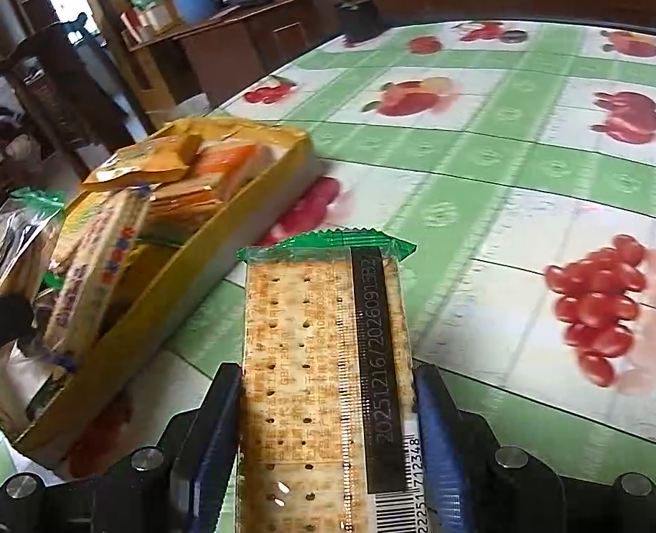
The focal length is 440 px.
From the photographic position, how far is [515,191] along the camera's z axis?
0.254 m

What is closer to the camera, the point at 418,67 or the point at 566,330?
the point at 566,330

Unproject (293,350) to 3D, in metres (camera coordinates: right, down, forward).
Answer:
(-0.009, 0.022, 0.116)

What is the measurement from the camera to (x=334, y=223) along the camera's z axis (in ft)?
0.939

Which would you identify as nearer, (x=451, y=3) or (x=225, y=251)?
(x=225, y=251)

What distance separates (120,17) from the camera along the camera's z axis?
5.695ft

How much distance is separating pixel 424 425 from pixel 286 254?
0.067 metres

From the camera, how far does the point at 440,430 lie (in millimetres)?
90

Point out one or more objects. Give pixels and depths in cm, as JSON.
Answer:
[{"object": "tabletop", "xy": [564, 167], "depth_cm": 25.7}]

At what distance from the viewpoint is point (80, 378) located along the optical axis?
209 millimetres

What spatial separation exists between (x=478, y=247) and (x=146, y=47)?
7.004 ft

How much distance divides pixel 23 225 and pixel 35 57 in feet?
3.158

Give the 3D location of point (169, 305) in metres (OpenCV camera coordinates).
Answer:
(-0.094, 0.023, 0.248)

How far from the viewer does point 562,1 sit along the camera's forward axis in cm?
87.8

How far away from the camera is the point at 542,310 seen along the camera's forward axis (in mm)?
190

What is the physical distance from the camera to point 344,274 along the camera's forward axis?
0.129 meters

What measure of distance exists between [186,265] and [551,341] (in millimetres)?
199

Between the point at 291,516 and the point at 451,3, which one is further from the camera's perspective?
the point at 451,3
